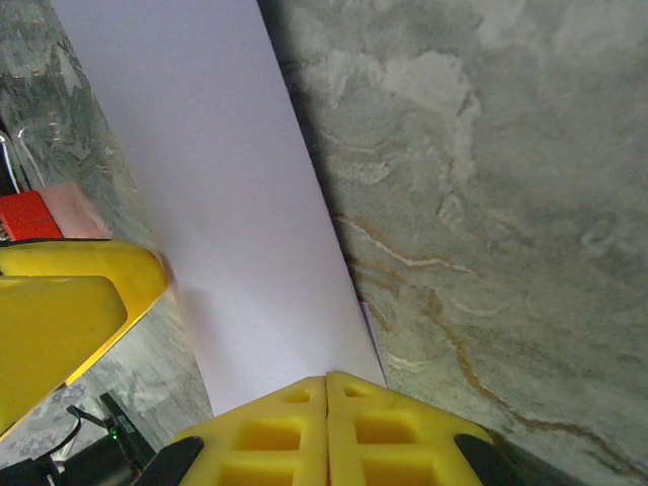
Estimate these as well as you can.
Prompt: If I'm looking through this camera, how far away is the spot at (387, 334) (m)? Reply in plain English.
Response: The spot at (387, 334) sits 0.074 metres from the camera.

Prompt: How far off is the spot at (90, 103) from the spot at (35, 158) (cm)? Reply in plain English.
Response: Taking depth into account, the spot at (35, 158) and the spot at (90, 103) are 17.2 centimetres apart.

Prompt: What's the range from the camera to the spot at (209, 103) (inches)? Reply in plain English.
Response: The spot at (209, 103) lies at roughly 3.5 inches from the camera.

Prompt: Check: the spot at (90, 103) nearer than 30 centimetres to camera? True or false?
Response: true

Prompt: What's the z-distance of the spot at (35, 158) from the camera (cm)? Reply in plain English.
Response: From the lens, the spot at (35, 158) is about 27.9 centimetres away.

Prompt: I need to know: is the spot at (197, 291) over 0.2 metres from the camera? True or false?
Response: false

